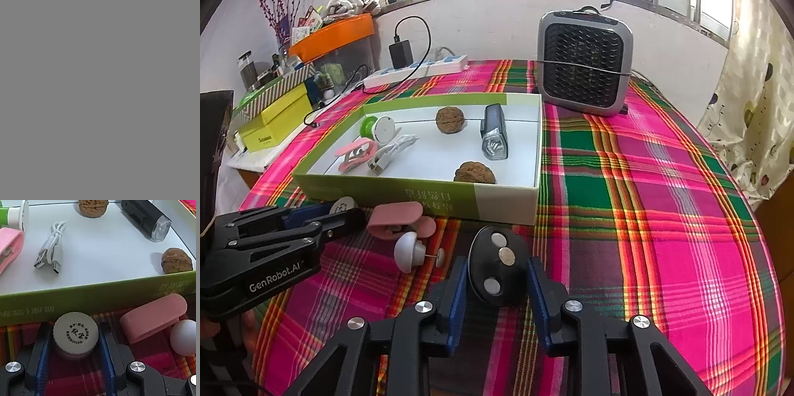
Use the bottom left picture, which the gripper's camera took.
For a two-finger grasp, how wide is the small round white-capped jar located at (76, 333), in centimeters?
2.6 cm
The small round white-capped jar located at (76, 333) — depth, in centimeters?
11.2 cm
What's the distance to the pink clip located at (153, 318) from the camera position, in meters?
0.117 m
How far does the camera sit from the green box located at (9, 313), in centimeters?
11.1 cm
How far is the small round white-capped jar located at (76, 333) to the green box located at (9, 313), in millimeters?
40 mm
